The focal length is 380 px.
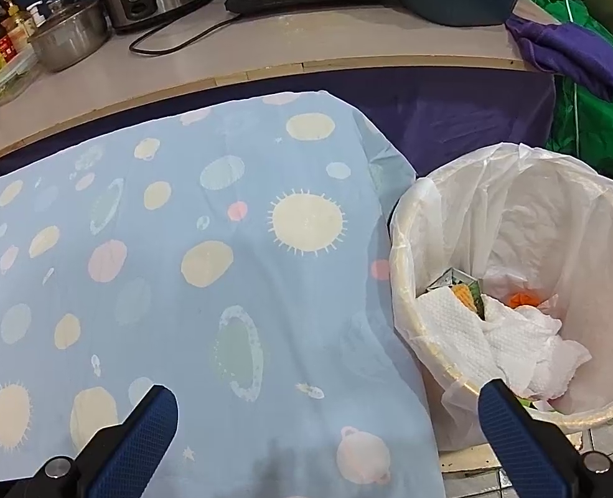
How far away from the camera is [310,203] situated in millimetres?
338

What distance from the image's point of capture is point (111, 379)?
259 mm

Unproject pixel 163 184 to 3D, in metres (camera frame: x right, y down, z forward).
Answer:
(-0.148, -0.068, 0.374)

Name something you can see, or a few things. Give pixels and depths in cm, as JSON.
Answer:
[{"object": "tablecloth", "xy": [137, 256], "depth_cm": 32.7}, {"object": "paper towels", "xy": [505, 337], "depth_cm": 32.1}]

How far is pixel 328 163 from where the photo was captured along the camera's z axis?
1.210ft

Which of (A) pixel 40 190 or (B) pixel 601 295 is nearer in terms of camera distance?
(B) pixel 601 295

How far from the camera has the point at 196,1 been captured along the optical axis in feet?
2.197

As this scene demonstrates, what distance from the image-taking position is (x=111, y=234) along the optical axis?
1.146 feet

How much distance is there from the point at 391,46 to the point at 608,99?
0.324m

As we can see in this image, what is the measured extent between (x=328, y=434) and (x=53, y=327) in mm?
265

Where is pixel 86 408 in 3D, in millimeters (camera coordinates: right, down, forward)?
(-175, 121, 246)

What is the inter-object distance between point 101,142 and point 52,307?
24.9 centimetres

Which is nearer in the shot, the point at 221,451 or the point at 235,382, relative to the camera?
the point at 221,451

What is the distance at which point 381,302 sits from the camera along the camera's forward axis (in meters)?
0.278

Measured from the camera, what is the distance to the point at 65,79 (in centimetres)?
60.2

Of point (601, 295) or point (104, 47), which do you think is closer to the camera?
point (601, 295)

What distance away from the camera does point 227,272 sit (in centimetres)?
30.4

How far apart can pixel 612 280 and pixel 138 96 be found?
1.999 ft
